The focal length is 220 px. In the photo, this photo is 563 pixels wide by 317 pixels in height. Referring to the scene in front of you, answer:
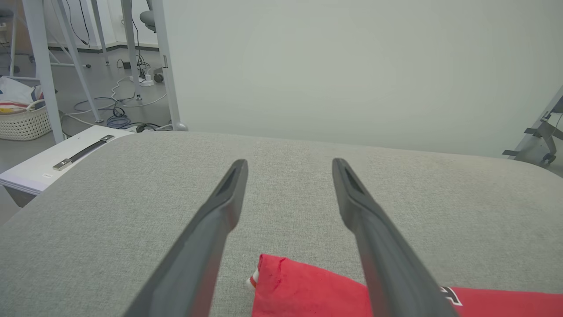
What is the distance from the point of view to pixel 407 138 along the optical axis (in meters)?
0.715

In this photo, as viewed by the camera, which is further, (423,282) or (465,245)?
(465,245)

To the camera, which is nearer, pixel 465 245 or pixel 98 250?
pixel 98 250

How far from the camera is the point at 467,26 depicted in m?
0.524

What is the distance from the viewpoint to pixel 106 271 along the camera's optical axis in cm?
20.6

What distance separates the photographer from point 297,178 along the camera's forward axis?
1.137ft

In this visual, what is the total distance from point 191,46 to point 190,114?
8.30 inches

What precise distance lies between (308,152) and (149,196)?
0.908 feet

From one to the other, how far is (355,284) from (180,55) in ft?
2.161

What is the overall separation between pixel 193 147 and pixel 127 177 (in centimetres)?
11.8

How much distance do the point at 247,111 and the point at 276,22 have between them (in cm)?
26.2

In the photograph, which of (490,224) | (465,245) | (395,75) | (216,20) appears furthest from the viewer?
(395,75)

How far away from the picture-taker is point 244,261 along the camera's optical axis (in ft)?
0.750

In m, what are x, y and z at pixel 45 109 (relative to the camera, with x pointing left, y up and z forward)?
(1.111, 0.199, 0.959)

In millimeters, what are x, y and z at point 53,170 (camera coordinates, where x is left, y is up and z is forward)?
(646, -54, 581)

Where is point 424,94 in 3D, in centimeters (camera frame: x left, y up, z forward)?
(-42.8, 16.9, 63.0)

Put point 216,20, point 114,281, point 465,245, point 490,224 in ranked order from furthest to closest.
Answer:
point 216,20 > point 490,224 > point 465,245 > point 114,281

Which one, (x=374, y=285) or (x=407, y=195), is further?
(x=407, y=195)

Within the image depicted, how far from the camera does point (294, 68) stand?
603 mm

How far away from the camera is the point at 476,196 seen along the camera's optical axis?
0.356 meters

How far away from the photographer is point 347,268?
0.232m

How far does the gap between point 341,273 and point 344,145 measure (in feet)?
0.975

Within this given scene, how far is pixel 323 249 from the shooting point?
0.816 ft
